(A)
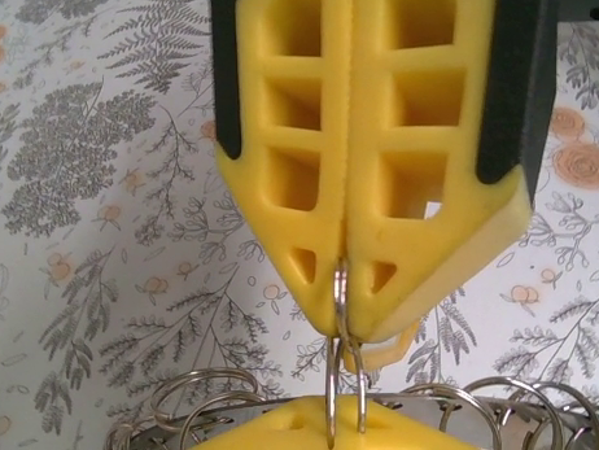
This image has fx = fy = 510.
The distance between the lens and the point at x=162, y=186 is 34 cm.
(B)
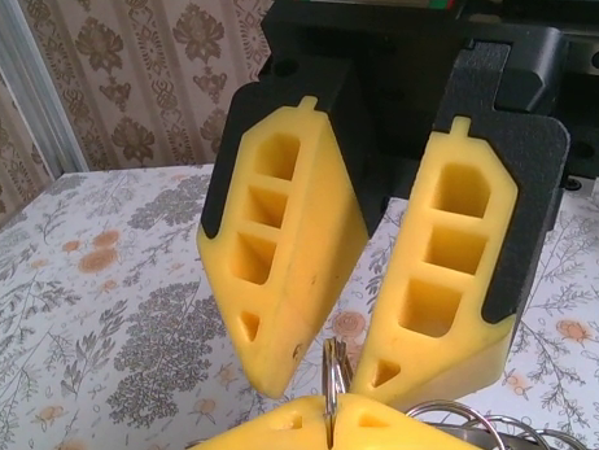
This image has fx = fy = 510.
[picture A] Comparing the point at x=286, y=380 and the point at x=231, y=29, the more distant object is the point at x=286, y=380.
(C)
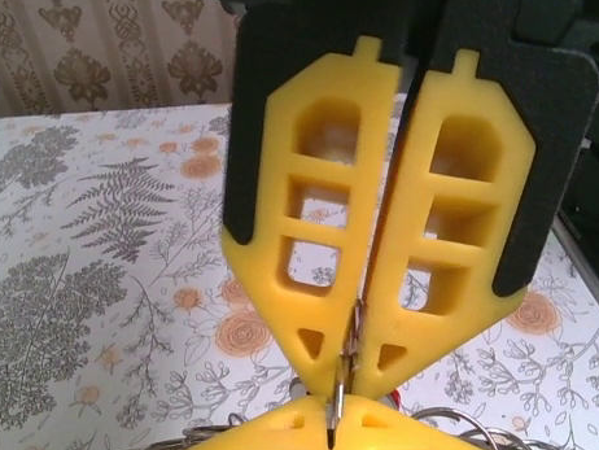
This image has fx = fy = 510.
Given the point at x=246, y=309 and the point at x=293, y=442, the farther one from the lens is the point at x=246, y=309.
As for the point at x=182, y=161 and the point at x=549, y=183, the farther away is the point at x=182, y=161.
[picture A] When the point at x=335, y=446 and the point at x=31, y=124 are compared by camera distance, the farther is the point at x=31, y=124.
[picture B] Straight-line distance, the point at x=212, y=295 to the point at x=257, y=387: 35 cm.
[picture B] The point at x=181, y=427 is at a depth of 34 cm.
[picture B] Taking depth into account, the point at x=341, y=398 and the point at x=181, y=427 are 29 cm apart.
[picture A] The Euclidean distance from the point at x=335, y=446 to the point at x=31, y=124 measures 40 cm.
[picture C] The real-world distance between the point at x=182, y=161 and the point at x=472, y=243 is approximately 47 cm.
